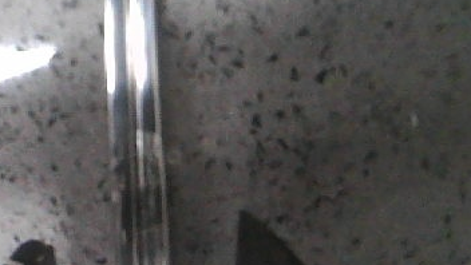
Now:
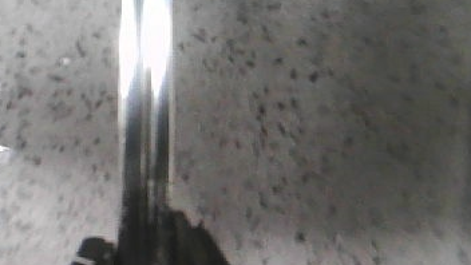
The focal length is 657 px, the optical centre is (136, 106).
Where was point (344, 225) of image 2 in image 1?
[370, 259]
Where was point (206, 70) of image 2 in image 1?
[182, 75]
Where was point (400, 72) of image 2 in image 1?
[436, 65]
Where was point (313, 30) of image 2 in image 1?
[317, 15]
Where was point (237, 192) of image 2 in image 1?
[230, 222]
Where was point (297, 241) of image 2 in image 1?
out of view
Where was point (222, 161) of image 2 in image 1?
[209, 185]
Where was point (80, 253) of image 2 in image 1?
on the gripper
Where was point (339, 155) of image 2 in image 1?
[358, 173]
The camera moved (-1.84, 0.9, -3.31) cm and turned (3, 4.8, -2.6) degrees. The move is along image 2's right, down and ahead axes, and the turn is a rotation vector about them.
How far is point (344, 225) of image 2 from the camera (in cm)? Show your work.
In image 1: (370, 259)
Lens distortion: small
Corrected for the turn = (370, 259) rotated by (-3, -4.8, 2.6) degrees = (305, 301)
Disparity in y = 301 - 225 = 76 px
Pixels from centre = 301 - 106 = 195 px
Depth = (focal length * move down - pixels from centre * move ahead) / disparity = (657 * 0.9 - 195 * (-3.31)) / 76 = (591.3 - (-645.45)) / 76 = 1236.75 / 76 = 16.3 cm
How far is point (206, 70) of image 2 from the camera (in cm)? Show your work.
In image 1: (182, 75)
Lens distortion: small
Corrected for the turn = (182, 75) rotated by (-3, -4.8, 2.6) degrees = (127, 110)
Disparity in x = 127 - 206 = -79 px
Pixels from centre = 127 - 136 = -9 px
Depth = (focal length * move right - pixels from centre * move ahead) / disparity = (657 * (-1.84) - (-9) * (-3.31)) / (-79) = (-1208.88 - 29.79) / (-79) = -1238.67 / (-79) = 15.7 cm
